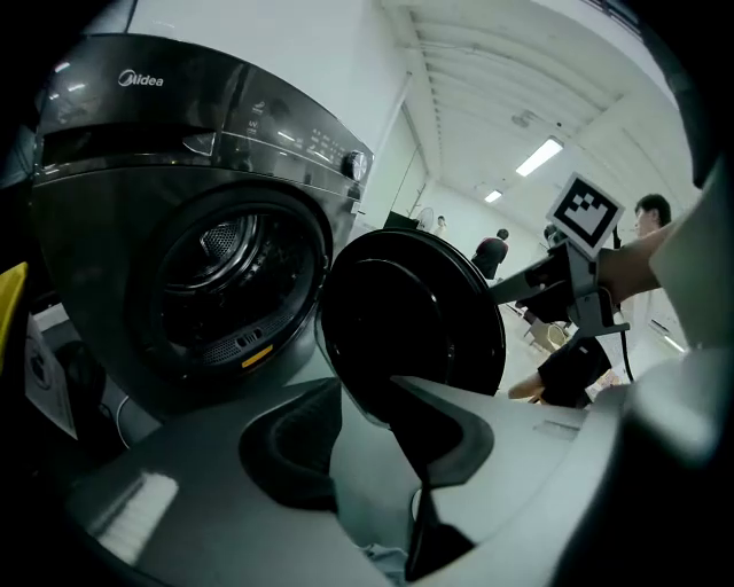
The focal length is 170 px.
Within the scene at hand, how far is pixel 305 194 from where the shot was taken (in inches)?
10.76

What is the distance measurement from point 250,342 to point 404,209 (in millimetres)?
4051

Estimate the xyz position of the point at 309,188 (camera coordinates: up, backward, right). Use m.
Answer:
(0.188, -0.272, -0.100)

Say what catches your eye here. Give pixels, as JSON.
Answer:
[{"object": "drum", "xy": [231, 276]}]

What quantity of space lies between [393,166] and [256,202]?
112.09 inches

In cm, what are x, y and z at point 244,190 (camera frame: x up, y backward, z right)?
(13.7, -18.1, -15.9)

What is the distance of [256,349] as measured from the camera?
395 millimetres

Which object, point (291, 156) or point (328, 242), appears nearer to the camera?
point (291, 156)

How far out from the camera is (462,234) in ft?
14.838

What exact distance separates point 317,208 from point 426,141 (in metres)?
3.860

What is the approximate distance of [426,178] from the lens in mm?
4117

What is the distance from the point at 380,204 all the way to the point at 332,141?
256.9cm

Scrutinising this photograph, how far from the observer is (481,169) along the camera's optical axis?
9.312 feet

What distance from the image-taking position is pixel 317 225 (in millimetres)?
348

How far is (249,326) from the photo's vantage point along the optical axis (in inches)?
15.80

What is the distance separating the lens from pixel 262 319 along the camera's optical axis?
1.413 ft

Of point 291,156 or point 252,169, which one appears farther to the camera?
point 291,156
